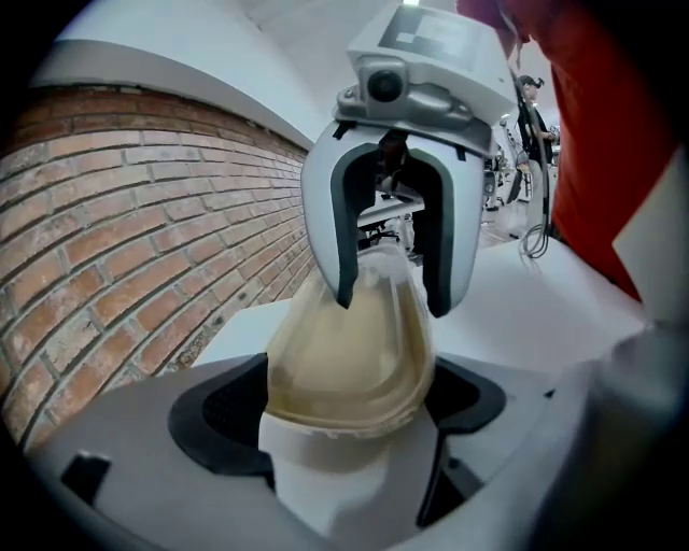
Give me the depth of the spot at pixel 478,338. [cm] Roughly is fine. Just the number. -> 11
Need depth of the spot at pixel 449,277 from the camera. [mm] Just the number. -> 74
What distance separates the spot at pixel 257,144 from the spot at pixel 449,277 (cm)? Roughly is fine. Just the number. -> 100
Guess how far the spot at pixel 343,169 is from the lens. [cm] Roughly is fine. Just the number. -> 8
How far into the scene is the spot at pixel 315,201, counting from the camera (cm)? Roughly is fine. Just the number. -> 9
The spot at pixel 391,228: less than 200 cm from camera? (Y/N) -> N
